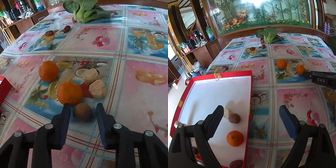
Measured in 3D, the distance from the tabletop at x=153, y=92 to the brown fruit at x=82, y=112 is 99mm.
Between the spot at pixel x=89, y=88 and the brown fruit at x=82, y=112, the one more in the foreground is the brown fruit at x=82, y=112.
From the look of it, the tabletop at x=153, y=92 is 123mm from the camera.
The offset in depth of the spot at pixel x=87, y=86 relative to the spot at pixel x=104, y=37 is -74mm.
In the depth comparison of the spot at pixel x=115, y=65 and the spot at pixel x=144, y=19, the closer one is the spot at pixel x=115, y=65.
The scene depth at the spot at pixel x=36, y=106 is 156mm.
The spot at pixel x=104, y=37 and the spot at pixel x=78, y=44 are 65mm apart.
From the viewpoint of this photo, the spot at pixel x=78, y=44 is 235mm away.
